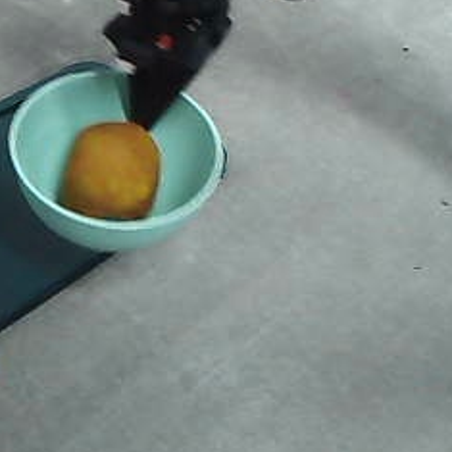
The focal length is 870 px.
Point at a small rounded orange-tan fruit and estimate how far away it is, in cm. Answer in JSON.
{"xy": [114, 160], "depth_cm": 54.4}
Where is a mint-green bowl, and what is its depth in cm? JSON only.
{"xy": [72, 102], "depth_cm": 57.3}
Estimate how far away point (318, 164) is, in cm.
66.5
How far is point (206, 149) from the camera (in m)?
0.565
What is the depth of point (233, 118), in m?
0.694
